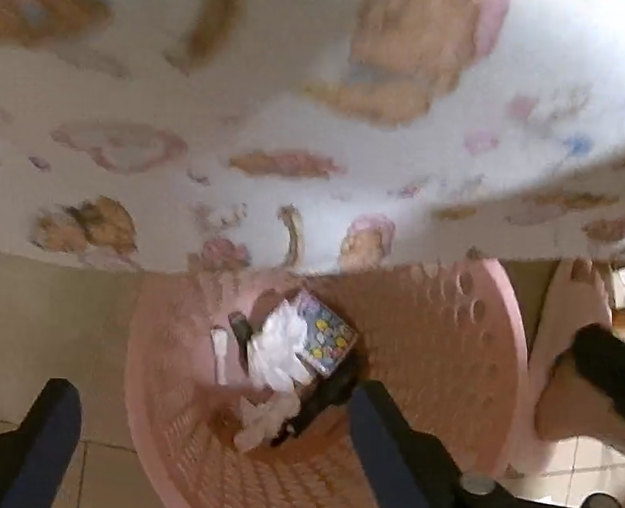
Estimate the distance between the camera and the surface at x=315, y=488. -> 35.5 centimetres.
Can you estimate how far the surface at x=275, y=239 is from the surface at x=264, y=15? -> 11.4 centimetres.
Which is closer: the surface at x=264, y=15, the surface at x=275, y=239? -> The surface at x=264, y=15.
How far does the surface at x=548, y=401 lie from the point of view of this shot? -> 48.1 centimetres.
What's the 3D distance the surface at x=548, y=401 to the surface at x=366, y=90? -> 52.0 centimetres.
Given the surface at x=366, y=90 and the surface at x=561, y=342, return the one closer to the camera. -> The surface at x=366, y=90.
